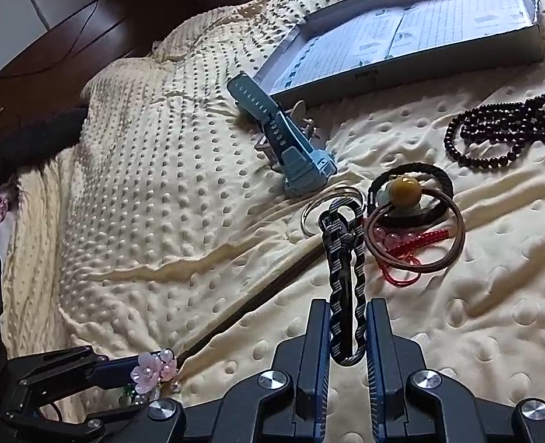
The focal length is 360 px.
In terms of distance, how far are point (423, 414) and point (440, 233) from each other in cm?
11.5

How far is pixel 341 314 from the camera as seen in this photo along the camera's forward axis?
110mm

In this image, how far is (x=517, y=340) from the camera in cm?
10.8

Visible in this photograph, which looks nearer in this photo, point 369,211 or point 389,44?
point 369,211

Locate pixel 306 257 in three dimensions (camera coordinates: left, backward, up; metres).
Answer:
(-0.020, -0.207, -0.021)

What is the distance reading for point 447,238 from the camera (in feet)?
0.520

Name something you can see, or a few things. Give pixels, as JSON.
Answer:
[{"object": "limp braided bracelet", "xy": [343, 275]}]

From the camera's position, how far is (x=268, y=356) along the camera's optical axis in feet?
0.545

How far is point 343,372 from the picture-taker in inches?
5.44

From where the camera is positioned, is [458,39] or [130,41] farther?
[130,41]

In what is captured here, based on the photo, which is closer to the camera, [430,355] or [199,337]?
[430,355]

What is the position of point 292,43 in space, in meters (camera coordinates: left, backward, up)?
(-0.022, -0.513, 0.277)

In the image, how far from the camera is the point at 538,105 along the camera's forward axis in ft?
0.548

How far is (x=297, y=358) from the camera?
0.291 ft

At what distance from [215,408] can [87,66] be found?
147.9 cm

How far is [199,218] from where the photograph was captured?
12.13 inches

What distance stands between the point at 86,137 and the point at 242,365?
763 millimetres

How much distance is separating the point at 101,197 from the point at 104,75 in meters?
0.667
